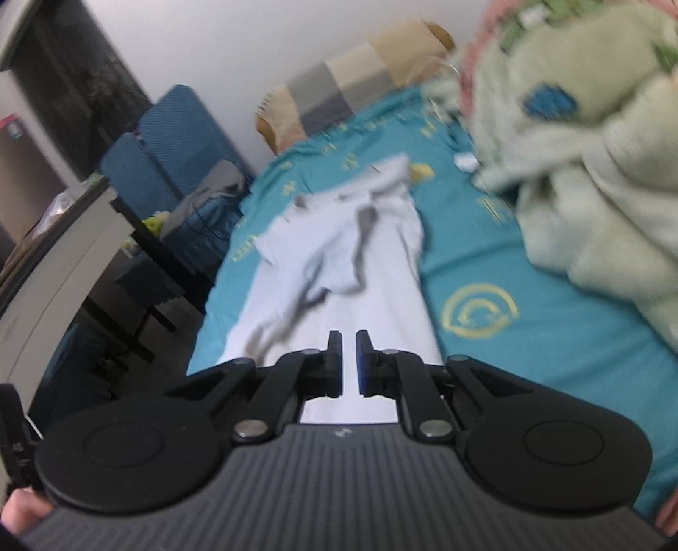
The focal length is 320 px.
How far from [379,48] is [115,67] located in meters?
1.39

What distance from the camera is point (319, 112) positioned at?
96.5 cm

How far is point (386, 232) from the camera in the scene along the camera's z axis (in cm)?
40.3

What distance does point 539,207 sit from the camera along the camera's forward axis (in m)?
0.30

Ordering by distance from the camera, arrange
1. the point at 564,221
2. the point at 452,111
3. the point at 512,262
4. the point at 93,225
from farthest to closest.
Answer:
the point at 93,225 > the point at 452,111 > the point at 512,262 > the point at 564,221

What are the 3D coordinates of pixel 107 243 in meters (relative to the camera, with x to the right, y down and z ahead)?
(-0.678, -0.057, 0.713)

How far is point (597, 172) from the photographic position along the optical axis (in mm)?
184

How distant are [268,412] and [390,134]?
0.75 m

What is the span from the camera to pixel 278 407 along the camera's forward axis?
0.212ft

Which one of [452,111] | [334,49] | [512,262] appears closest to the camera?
[512,262]

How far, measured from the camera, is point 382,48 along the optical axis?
0.91 meters

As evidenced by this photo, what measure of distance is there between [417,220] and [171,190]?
1.43 meters

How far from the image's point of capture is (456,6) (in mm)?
919

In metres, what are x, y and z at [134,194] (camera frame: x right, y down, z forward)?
(-1.109, -0.361, 1.369)

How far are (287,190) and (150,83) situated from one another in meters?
1.12

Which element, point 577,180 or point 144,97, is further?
point 144,97

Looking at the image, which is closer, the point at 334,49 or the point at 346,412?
the point at 346,412

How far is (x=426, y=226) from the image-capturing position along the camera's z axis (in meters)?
0.41

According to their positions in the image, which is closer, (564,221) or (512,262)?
(564,221)

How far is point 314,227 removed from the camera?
44.0 cm

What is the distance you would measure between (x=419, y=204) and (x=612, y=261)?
310mm

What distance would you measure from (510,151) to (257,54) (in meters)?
1.24

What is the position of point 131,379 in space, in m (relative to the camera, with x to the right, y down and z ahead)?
(-1.208, 0.662, 1.398)
